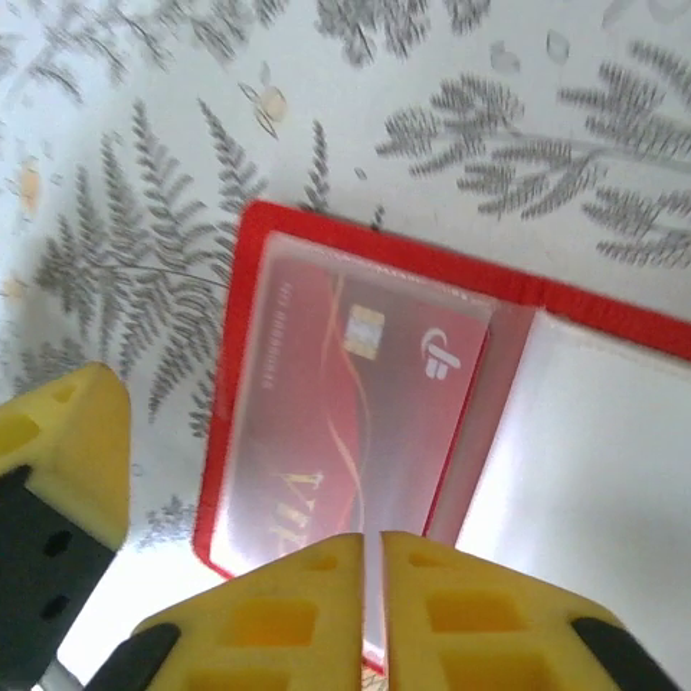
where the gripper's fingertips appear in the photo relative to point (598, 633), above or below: above
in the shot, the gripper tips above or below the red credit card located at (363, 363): below
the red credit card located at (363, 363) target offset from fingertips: 0.1 inches to the left / 0.6 inches up / 1.7 inches forward
